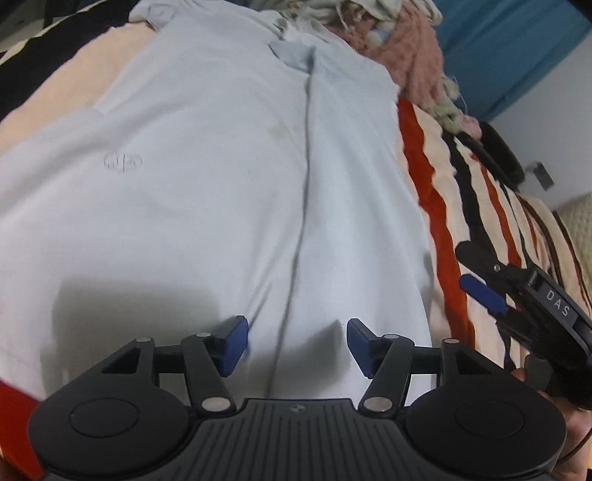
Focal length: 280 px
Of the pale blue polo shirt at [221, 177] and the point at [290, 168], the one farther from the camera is the point at [290, 168].
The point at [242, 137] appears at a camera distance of 0.23 metres.
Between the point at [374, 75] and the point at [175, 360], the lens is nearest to the point at [175, 360].
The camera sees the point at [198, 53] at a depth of 0.26 metres.
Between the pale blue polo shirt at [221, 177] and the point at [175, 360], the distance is 0.15 metres.
